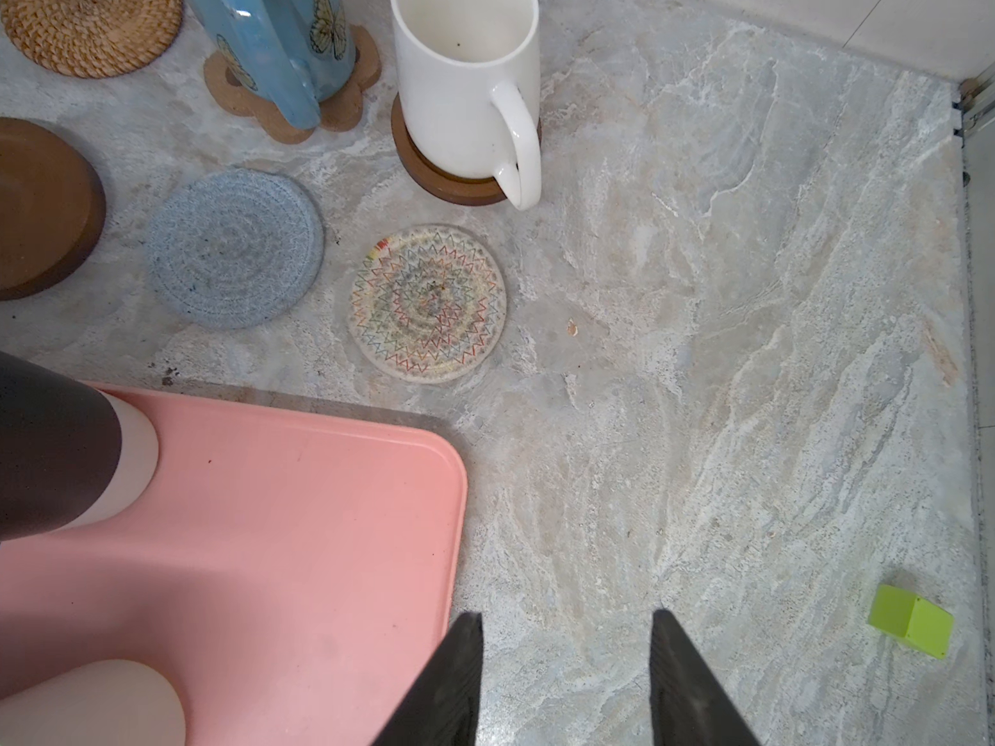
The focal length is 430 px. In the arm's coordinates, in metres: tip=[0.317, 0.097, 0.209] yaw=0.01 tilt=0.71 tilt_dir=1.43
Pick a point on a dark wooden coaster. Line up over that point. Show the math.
Dark wooden coaster: at (430, 176)
Where the gripper would land: (512, 547)
Error right in the image ≈ -0.065 m
Error up in the image ≈ 0.240 m
Image right, in the arm's axes = (cos(yaw), sin(yaw)) = (cos(0.01), sin(0.01)) = (1.000, 0.010)
Image up, in the arm's axes = (-sin(yaw), cos(yaw)) = (-0.010, 1.000)
Move = error right * image right + error up * image up = -0.065 * (1.000, 0.010) + 0.240 * (-0.010, 1.000) = (-0.067, 0.239) m
Target = tip + move = (0.317, 0.097) + (-0.067, 0.239) = (0.250, 0.336) m
Distance to move = sqrt((-0.067)^2 + 0.239^2) = 0.248 m
Lined up to begin with (within 0.02 m)? 0.248 >= 0.02, so no
